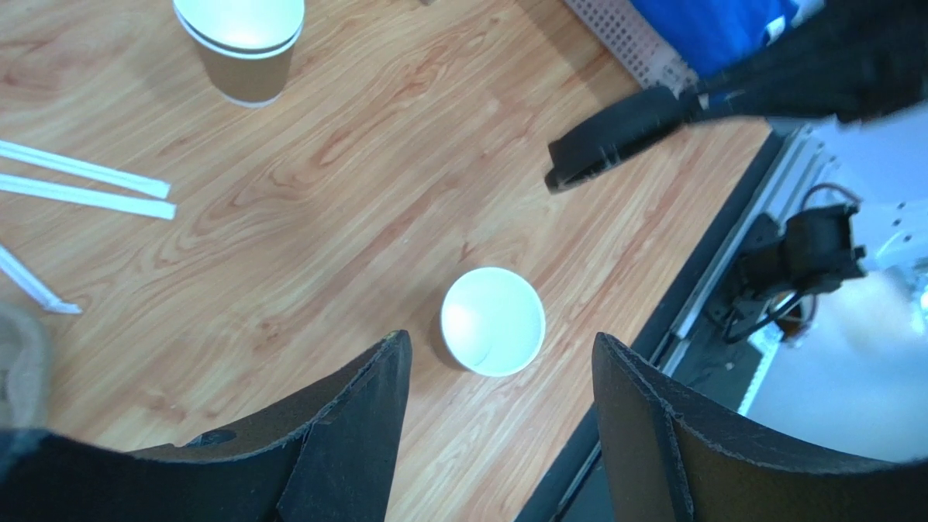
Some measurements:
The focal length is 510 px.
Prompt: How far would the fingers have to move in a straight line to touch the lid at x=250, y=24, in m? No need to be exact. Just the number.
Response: 0.36

